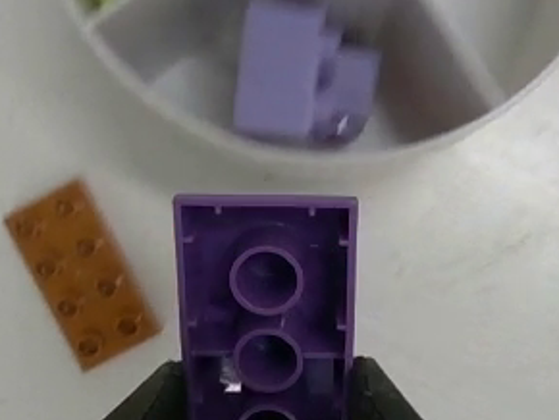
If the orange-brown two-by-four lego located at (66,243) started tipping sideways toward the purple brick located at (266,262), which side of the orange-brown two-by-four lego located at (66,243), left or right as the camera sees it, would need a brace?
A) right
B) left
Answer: A) right
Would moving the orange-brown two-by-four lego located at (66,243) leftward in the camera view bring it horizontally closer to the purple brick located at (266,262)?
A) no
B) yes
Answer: A) no
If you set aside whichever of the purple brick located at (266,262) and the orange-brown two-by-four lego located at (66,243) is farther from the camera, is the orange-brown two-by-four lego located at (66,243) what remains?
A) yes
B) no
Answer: B) no
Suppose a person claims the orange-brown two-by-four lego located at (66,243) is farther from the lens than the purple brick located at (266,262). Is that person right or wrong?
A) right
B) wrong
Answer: A) right
